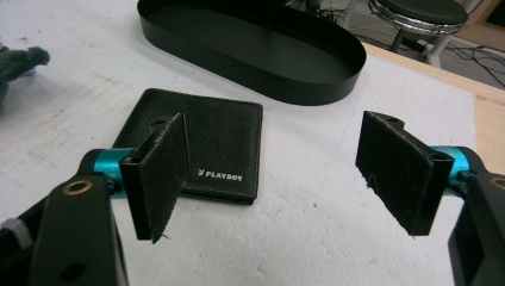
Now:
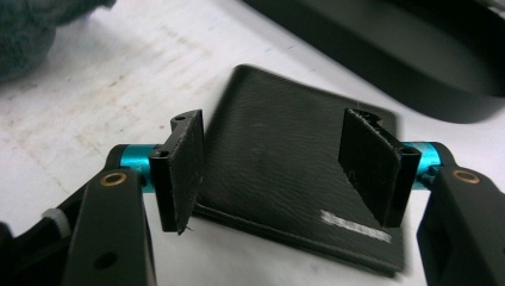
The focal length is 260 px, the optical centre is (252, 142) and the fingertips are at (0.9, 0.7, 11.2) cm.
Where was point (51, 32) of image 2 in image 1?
[5, 86]
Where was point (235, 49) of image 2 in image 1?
[149, 80]
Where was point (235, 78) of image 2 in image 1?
[143, 98]
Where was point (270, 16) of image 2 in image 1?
[176, 53]
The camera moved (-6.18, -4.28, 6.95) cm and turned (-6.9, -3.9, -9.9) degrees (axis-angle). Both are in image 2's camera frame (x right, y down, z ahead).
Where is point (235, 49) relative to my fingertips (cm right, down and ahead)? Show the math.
In image 1: (149, 80)
Lens distortion: small
Without the rotation = (149, 80) rotated by (6.9, 3.9, 9.9) degrees = (180, 32)
Disparity in x = 180 − 235 = -55 px
Pixels from centre = 180 − 252 = -72 px
Depth = (focal length × move right − pixels from centre × move ahead) / disparity = (260 × (-6.18) − (-72) × 6.95) / (-55) = (-1606.8 − (-500.4)) / (-55) = -1106.4 / (-55) = 20.1 cm
Right of the camera = (x − centre x) × depth / focal length = (235 − 252) × 20.1 / 260 = -1.3 cm
Down from the camera = (y − centre y) × depth / focal length = (49 − 142) × 20.1 / 260 = -7.2 cm
Offset = (right, down, depth) − fingertips = (-1.3, -7.2, 20.1) − (0.9, 0.7, 11.2) = (-2.2, -7.9, 8.9) cm
If I closed now, would that point be between the fingertips? no
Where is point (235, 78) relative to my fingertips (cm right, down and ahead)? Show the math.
In image 1: (143, 98)
Lens distortion: small
Without the rotation = (143, 98) rotated by (6.9, 3.9, 9.9) degrees = (172, 50)
Disparity in x = 172 − 235 = -63 px
Pixels from centre = 172 − 252 = -80 px
Depth = (focal length × move right − pixels from centre × move ahead) / disparity = (260 × (-6.18) − (-80) × 6.95) / (-63) = (-1606.8 − (-556)) / (-63) = -1050.8 / (-63) = 16.7 cm
Right of the camera = (x − centre x) × depth / focal length = (235 − 252) × 16.7 / 260 = -1.1 cm
Down from the camera = (y − centre y) × depth / focal length = (78 − 142) × 16.7 / 260 = -4.1 cm
Offset = (right, down, depth) − fingertips = (-1.1, -4.1, 16.7) − (0.9, 0.7, 11.2) = (-2.0, -4.8, 5.5) cm
If I closed now, would that point be between the fingertips? no
